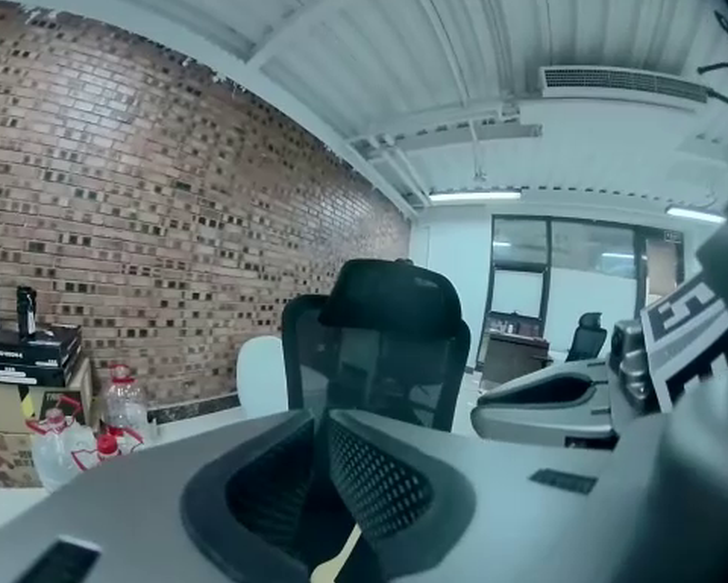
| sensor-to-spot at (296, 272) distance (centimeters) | 236 |
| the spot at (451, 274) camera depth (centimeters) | 490 |
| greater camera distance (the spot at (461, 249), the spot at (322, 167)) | spot at (461, 249) |
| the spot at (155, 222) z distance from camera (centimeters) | 113 |
